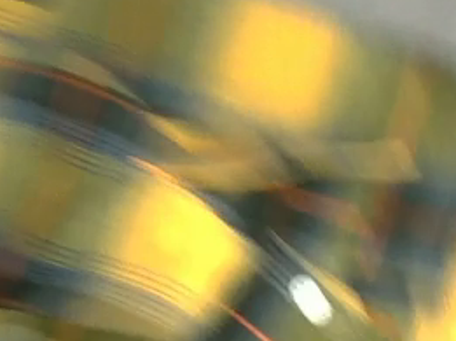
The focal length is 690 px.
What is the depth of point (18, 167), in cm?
28.6
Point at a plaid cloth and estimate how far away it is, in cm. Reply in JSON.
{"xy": [151, 179], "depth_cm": 28.7}
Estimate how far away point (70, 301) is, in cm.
29.1
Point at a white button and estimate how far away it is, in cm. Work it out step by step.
Location: (306, 292)
Edge pixels: (295, 276), (326, 323)
Size in pixels = √((326 - 295)² + (323 - 276)²) = 56 px
Real size ≈ 2.5 cm
Depth = focal length × real size / size in pixels = 690 × 2.5 / 56 = 30.8 cm
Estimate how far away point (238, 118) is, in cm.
31.1
